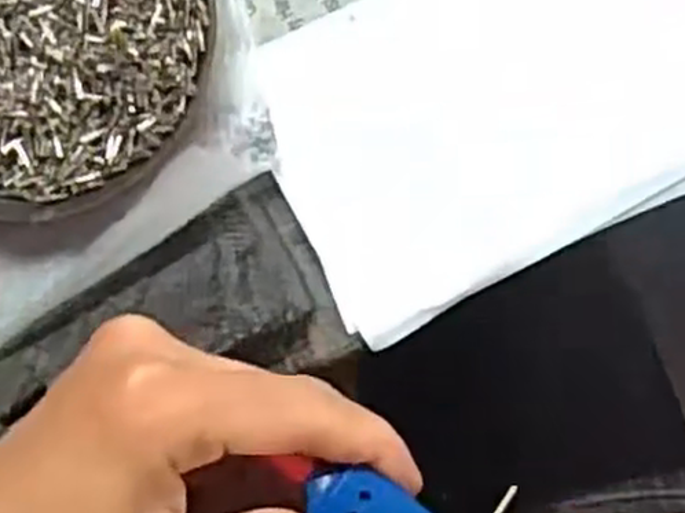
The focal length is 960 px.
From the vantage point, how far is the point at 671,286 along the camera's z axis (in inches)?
36.62

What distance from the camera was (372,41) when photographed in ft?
0.973

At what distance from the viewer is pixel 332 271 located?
298 mm

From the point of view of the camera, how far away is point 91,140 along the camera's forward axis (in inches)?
11.86

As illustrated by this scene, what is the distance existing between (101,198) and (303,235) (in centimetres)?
6.4

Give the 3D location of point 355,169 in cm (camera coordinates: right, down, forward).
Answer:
(0.4, -2.7, 29.9)

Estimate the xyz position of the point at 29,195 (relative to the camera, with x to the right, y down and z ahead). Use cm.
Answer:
(-10.0, -2.0, 30.5)

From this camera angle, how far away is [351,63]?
0.298 metres

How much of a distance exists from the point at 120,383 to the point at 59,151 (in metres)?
0.106

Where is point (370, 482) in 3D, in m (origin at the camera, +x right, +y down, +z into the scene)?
(0.007, 0.058, 0.258)

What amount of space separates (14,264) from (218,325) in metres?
0.075

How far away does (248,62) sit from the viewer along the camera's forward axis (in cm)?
30.3

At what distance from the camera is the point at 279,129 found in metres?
0.301

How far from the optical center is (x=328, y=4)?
29.9 centimetres

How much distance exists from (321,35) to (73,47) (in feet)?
0.260

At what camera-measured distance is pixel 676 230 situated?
918 millimetres

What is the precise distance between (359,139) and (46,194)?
0.330 ft
